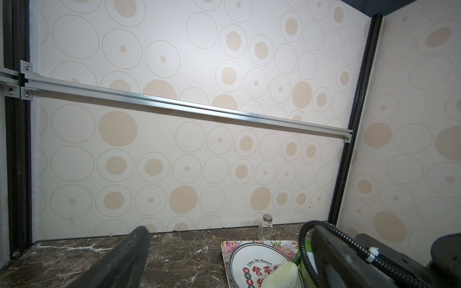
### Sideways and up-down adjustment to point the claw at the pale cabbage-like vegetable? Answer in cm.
right: 13.0 centimeters, down: 36.1 centimeters

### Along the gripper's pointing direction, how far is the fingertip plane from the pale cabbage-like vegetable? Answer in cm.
14.7 centimeters

